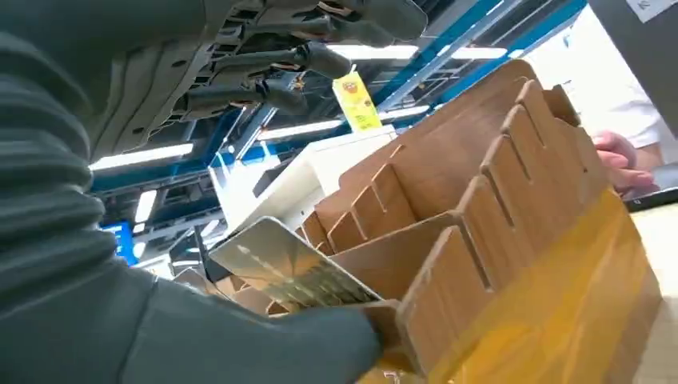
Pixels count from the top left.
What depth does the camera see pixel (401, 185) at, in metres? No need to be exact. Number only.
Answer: 0.26
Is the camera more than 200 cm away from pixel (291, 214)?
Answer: No.
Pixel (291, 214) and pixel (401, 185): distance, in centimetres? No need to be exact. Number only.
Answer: 80
